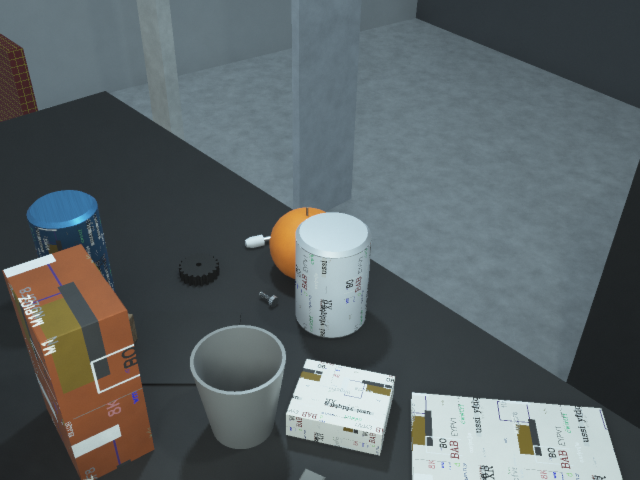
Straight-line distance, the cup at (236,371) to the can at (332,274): 5 inches.
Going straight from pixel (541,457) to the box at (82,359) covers 15 inches.
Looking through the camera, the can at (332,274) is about 26 inches away.
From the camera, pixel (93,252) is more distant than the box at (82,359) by 7 inches.
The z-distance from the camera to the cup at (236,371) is 24 inches.
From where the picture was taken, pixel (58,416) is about 21 inches away.
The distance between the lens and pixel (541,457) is 23 inches.
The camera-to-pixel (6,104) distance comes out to 82 inches.
